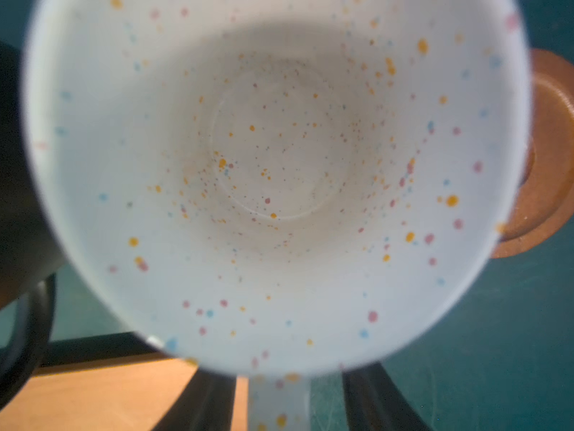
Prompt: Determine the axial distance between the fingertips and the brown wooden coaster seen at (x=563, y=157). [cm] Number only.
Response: 7.2

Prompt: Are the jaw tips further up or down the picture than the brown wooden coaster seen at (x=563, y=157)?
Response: down

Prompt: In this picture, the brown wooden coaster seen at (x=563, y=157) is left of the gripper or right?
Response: right

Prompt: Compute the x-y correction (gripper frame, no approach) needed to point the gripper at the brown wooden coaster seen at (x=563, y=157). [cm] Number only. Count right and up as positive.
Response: (16.4, 4.4)

